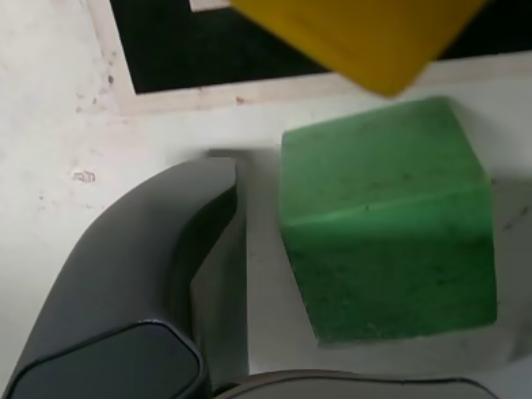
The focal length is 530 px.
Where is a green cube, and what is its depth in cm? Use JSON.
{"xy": [386, 213], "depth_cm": 10.1}
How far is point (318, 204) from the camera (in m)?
0.11
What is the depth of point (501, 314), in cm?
16.7
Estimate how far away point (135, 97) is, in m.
0.13
